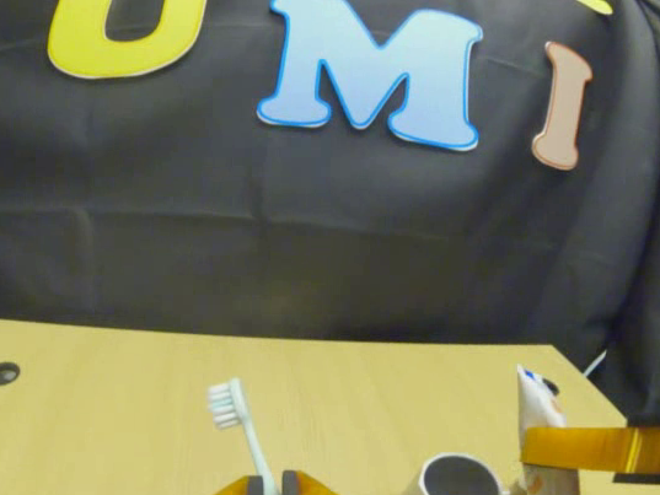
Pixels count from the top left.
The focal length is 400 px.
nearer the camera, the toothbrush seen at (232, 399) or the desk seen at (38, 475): toothbrush
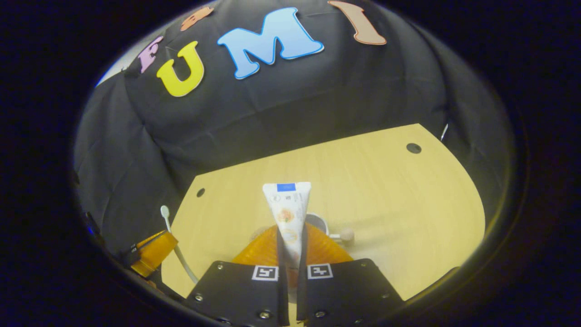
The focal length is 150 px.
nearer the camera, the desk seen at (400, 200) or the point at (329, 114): desk seen at (400, 200)
